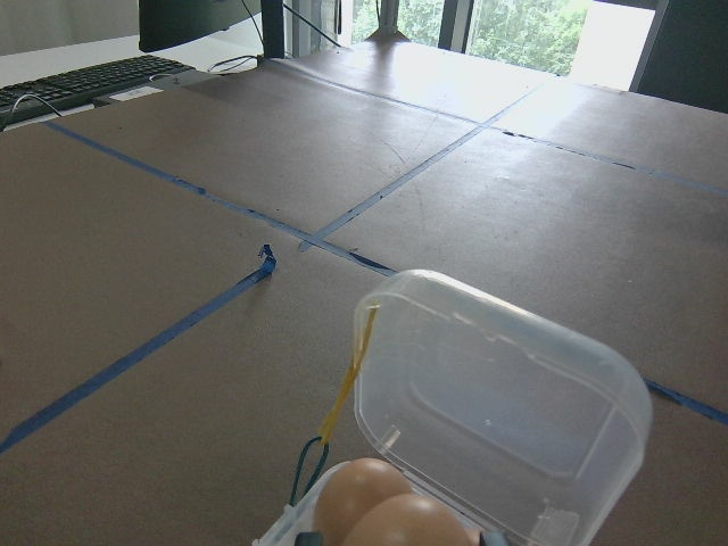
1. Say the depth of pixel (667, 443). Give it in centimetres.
about 31.5 cm
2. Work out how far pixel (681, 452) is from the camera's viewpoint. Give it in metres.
about 0.310 m
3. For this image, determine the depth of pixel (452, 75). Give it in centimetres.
about 97.4 cm
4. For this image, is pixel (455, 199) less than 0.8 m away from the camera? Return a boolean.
true
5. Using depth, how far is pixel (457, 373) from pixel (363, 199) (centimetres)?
about 29.0 cm
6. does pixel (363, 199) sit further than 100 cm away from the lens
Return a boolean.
false
